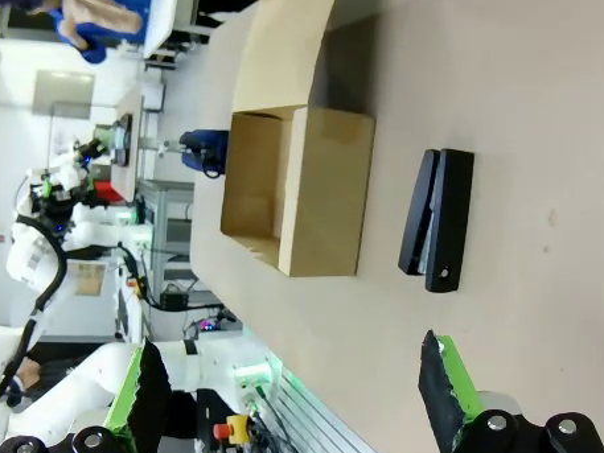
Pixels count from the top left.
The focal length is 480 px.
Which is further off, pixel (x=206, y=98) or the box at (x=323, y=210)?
I'd go with pixel (x=206, y=98).

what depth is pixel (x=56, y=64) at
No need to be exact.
It's about 5193 mm away.

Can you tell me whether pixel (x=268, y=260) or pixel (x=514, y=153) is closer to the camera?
That would be pixel (x=514, y=153).

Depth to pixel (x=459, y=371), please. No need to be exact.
118 mm.

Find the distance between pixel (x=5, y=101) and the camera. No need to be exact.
The depth is 5004 mm.

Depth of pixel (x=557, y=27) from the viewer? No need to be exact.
Looks like 308 mm.

